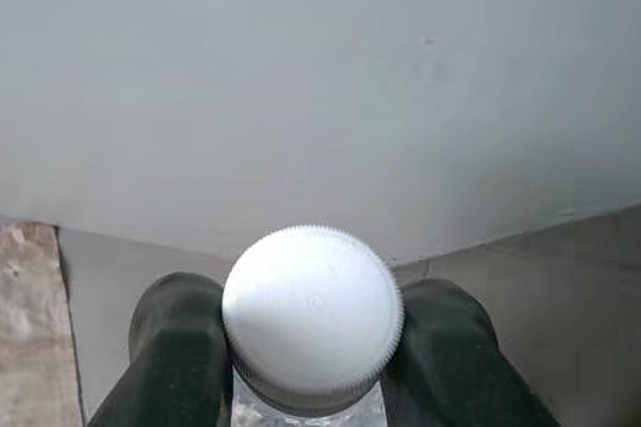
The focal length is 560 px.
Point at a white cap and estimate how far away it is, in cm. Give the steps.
Location: (310, 296)
Edges: (245, 252), (374, 380)
Size in the image = √((374 - 245)² + (380 - 252)²) = 182 px
True size ≈ 2.8 cm
Distance = focal length · true size / size in the image = 560 · 2.8 / 182 = 8.6 cm
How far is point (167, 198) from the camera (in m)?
0.511
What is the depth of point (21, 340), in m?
0.649
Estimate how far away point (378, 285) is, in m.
0.083
